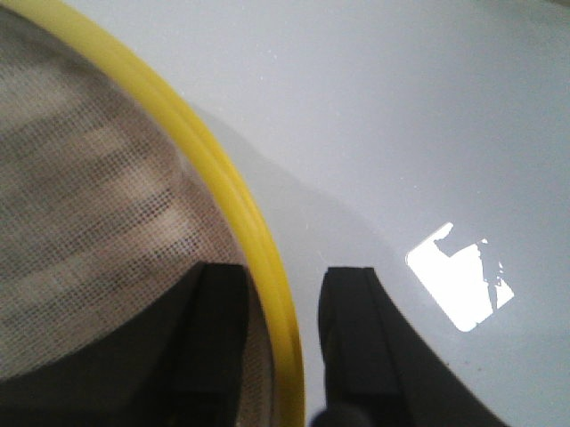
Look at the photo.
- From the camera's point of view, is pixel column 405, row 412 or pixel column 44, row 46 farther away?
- pixel column 44, row 46
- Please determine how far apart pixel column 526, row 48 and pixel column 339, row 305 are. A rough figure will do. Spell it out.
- twenty centimetres
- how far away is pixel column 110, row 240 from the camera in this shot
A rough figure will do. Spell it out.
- fifteen centimetres
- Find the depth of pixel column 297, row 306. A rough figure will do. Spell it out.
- twenty-one centimetres
